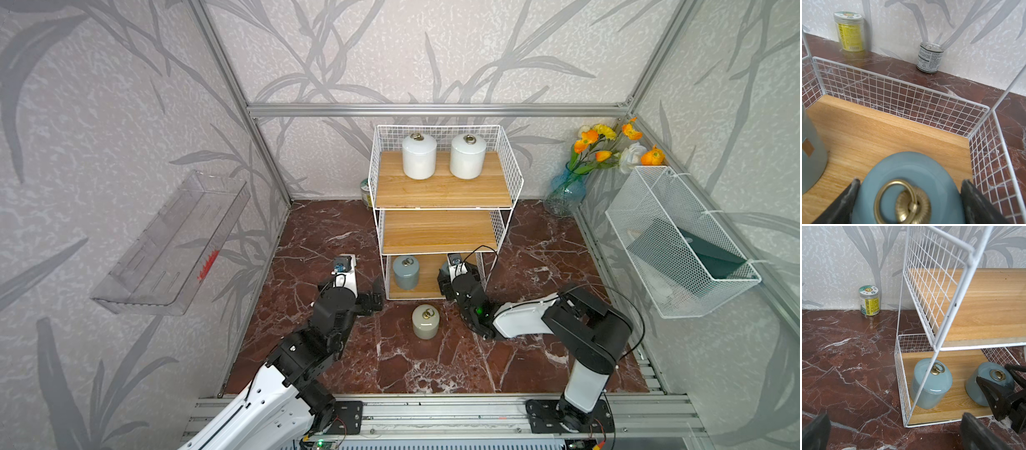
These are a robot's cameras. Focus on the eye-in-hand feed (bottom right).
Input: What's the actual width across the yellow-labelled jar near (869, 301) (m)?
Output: Approximately 0.077 metres.
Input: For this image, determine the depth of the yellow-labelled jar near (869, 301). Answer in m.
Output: Approximately 0.514 metres.
